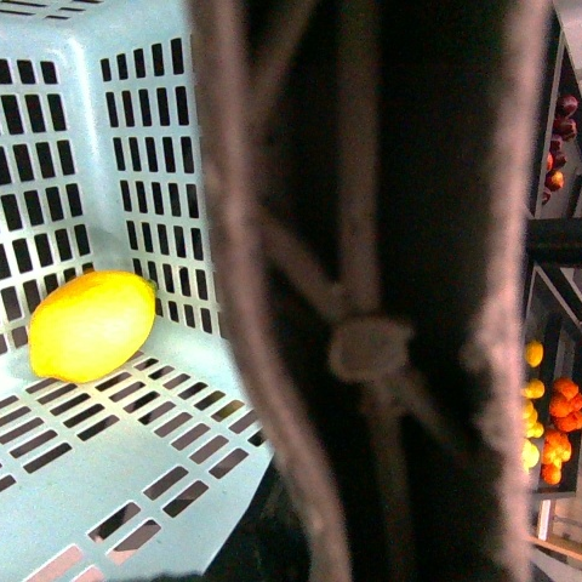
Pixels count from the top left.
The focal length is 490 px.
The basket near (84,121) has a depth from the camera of 29.4 cm.
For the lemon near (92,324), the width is 7.4 cm.
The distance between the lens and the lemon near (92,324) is 29.2 cm.
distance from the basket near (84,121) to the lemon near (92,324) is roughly 12.4 cm
